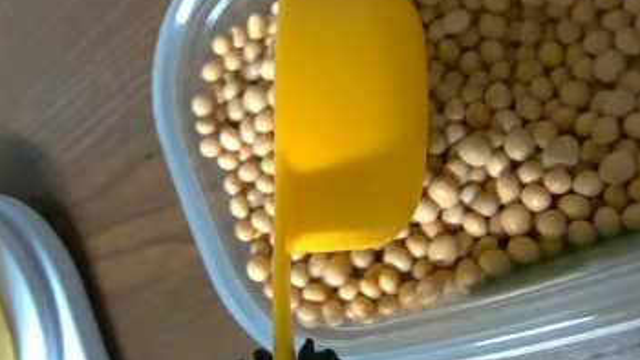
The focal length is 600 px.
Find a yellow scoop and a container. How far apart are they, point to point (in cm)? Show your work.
Yellow scoop: pixel (344, 108), depth ≈ 11.0 cm
Container: pixel (551, 318), depth ≈ 11.8 cm
Offset across the image ≈ 5.9 cm
Depth offset = 11.8 − 11.0 = 0.8 cm
Straight-line distance = √(offset across the image² + depth offset²) = √(5.9² + 0.8²) = 6.0 cm
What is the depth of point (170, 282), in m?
0.284
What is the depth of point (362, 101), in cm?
11.1
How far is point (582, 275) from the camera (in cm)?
12.1
